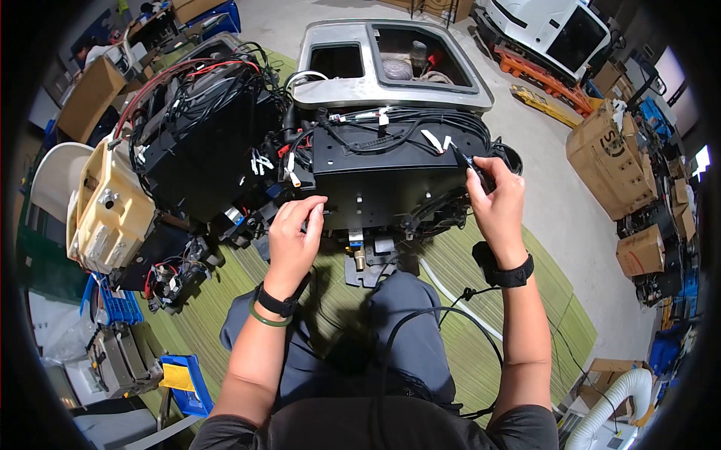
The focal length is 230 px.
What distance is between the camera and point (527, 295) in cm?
23.2

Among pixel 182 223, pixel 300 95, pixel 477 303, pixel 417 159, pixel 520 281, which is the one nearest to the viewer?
pixel 520 281

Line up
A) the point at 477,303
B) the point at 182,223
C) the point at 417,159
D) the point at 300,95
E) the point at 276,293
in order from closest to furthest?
the point at 276,293 → the point at 417,159 → the point at 300,95 → the point at 182,223 → the point at 477,303

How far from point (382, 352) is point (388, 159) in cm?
34.8

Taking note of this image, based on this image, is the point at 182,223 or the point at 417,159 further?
the point at 182,223

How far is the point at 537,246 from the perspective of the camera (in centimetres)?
90.5

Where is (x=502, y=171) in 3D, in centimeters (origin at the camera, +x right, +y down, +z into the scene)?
(16.3, -6.1, 23.7)

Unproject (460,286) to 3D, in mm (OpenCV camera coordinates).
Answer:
(396, 268, 891)

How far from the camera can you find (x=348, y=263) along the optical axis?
78.1cm

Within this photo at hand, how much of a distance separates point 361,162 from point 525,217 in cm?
104.4

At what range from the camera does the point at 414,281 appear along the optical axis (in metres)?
0.44

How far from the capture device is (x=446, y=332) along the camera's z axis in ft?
2.64

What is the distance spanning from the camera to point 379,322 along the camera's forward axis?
1.375 ft

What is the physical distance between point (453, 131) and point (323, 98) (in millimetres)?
218

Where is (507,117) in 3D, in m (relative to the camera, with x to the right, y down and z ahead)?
(0.834, -0.622, 1.076)

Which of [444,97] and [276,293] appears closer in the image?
[276,293]

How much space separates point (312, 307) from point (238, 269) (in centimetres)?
35.9

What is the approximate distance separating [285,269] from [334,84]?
31.3cm

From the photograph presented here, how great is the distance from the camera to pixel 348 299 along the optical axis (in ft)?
2.71

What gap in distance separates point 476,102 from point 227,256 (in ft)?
3.37

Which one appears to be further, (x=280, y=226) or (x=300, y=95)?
(x=300, y=95)

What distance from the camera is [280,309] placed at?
0.928ft

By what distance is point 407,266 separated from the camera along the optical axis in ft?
2.62
